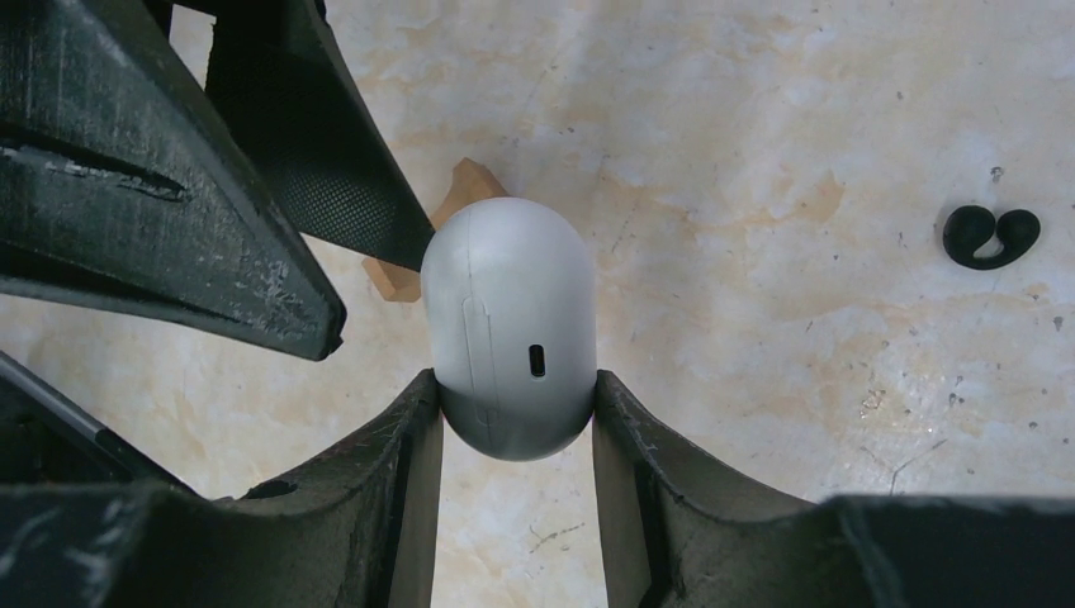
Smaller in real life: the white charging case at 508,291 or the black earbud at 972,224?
black earbud
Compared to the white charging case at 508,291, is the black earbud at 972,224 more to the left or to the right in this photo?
right
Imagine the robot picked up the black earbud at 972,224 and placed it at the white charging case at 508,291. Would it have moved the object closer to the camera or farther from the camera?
closer
